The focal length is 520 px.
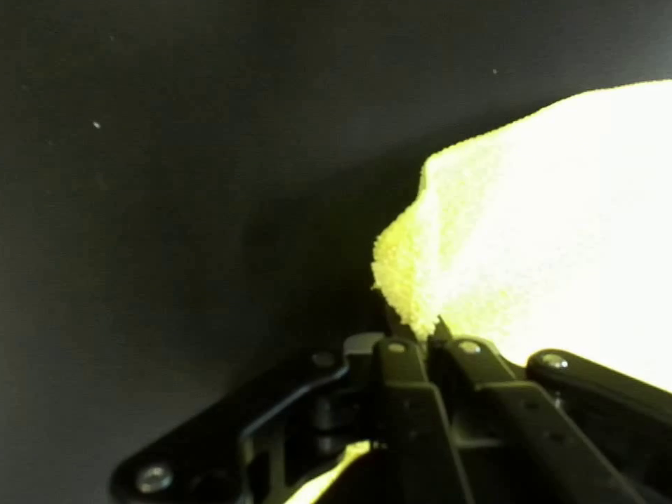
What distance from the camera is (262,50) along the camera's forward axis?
17.3 cm

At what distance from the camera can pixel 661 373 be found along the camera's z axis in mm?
219

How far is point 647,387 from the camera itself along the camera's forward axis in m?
0.113

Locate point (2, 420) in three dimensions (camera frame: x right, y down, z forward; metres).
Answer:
(-0.106, 0.054, 0.158)

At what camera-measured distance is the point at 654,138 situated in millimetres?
204

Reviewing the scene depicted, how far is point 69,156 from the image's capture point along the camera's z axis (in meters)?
0.158

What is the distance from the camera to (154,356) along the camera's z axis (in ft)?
0.561

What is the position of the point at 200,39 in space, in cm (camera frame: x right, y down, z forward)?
(-4.4, -6.9, 16.7)

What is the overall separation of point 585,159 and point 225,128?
5.18 inches

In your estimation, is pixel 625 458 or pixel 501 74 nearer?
pixel 625 458

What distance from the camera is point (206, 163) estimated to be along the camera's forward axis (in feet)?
0.562

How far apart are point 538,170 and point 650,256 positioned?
0.064 meters

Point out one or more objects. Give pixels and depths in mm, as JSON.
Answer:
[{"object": "towel", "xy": [561, 230], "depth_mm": 194}]

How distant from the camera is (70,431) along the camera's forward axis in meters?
0.165

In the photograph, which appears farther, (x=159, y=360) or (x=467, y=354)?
(x=159, y=360)

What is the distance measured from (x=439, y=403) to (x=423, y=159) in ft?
0.377

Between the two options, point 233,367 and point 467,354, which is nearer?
point 467,354

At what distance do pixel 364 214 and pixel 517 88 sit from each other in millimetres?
79
